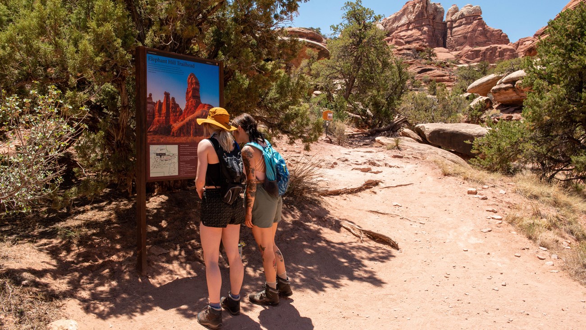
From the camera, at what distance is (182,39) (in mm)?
5957

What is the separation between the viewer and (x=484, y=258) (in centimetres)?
597

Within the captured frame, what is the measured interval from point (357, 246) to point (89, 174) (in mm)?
4397

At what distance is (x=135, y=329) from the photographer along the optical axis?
3.47 meters

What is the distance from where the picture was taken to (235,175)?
11.1 feet

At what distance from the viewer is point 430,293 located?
4641 mm

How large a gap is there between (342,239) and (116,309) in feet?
11.8

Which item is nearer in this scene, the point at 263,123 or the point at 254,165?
the point at 254,165

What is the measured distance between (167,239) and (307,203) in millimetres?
2836

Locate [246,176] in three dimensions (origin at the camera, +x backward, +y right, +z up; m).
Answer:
(-3.59, -0.42, -0.10)

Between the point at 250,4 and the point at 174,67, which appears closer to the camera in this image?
the point at 174,67

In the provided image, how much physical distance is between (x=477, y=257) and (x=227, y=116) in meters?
4.64

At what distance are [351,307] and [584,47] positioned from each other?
32.7 feet

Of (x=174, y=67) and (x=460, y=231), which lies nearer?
(x=174, y=67)

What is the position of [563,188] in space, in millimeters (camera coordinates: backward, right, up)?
(-10664, 7309, -622)

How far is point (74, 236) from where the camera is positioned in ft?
16.3

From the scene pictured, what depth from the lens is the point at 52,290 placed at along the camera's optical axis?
3.82 m

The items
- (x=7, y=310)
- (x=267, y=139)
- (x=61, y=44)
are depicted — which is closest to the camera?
(x=7, y=310)

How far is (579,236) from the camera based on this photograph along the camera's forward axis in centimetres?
714

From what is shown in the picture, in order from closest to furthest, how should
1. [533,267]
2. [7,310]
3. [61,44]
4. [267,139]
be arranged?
[7,310], [61,44], [533,267], [267,139]

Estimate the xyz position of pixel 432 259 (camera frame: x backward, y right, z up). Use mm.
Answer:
(-5891, 2078, -1408)

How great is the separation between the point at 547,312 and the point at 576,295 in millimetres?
928

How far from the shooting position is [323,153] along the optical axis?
12219 mm
